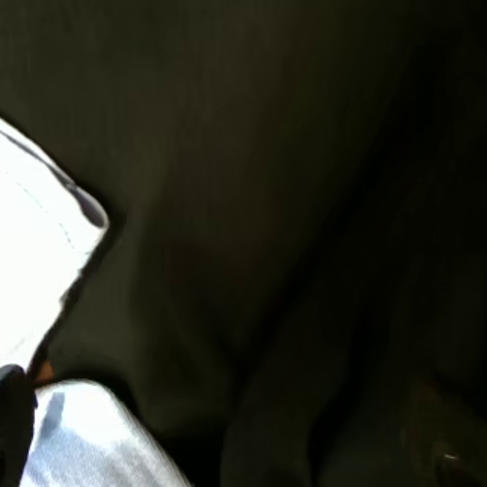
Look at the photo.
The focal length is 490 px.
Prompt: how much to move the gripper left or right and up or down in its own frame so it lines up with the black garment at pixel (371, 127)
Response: 35 mm to the right, then 42 mm up.

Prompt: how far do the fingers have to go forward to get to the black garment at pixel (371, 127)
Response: Roughly 39 mm.

